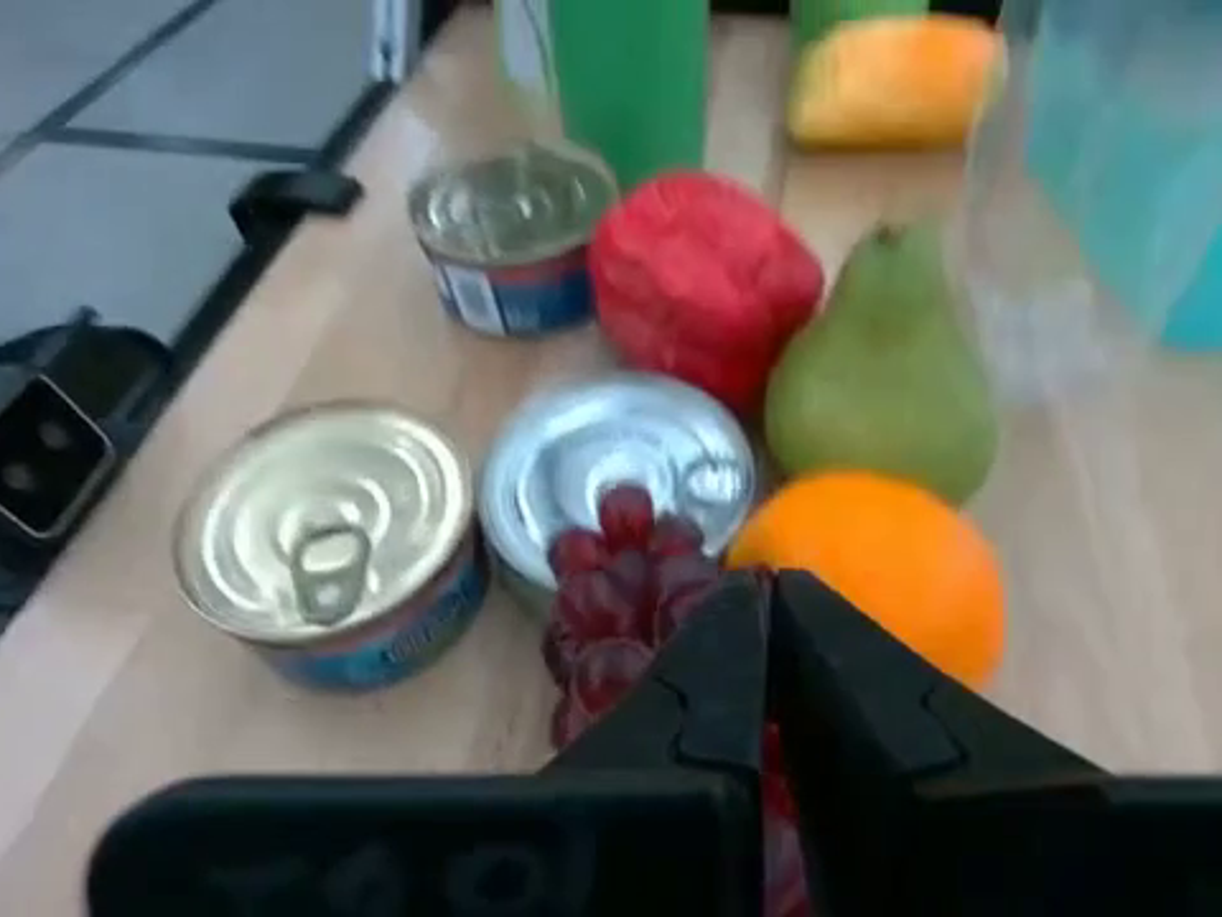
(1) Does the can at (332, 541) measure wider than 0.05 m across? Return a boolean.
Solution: True
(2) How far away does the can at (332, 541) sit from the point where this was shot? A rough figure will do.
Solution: 0.24 m
